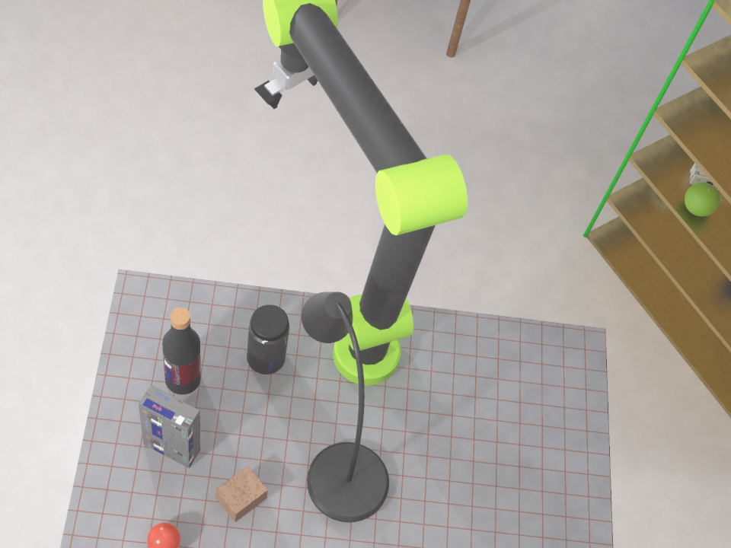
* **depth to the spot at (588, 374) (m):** 2.1
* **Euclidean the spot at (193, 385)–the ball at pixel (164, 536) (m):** 0.3
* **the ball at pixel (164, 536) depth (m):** 1.8
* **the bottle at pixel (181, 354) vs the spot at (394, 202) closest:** spot at (394, 202)
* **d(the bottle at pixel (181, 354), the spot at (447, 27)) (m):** 2.0
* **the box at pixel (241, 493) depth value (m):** 1.8
